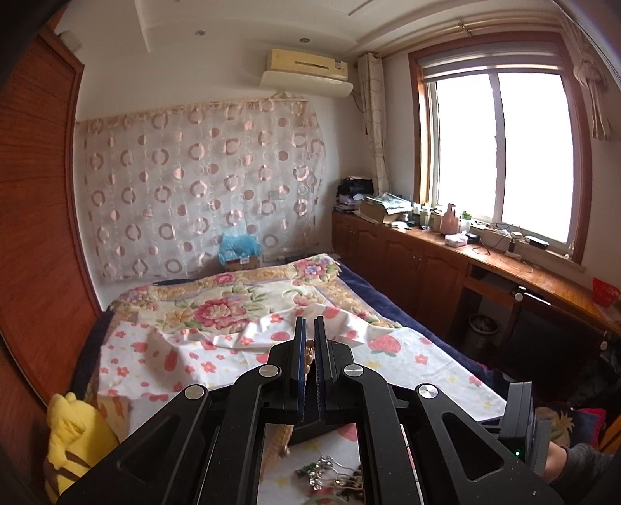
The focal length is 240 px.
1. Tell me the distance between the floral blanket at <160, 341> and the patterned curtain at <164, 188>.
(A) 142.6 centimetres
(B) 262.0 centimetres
A
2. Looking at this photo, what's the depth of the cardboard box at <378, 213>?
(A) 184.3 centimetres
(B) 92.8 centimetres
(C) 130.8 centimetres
A
